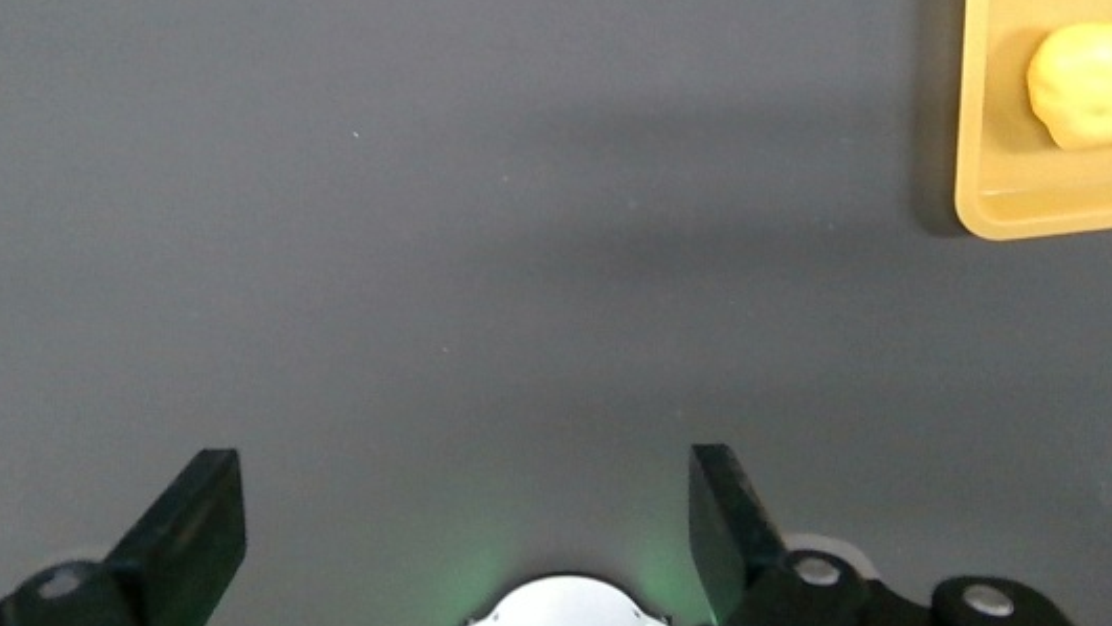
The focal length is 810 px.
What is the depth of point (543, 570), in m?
0.716
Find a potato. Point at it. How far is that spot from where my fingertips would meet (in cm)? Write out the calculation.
Where the fingertips would meet: at (468, 504), depth ≈ 16.4 cm
Potato: at (1094, 86), depth ≈ 51.9 cm
Ahead = object depth − fingertip depth = 51.9 − 16.4 = 35.5 cm
Right of the fingertips ≈ 38.1 cm
Down from the fingertips ≈ -13.4 cm
Distance = √(ahead² + right² + down²) = √(35.5² + 38.1² + (-13.4)²) = 53.8 cm
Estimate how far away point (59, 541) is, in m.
0.712
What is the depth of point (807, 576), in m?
0.105
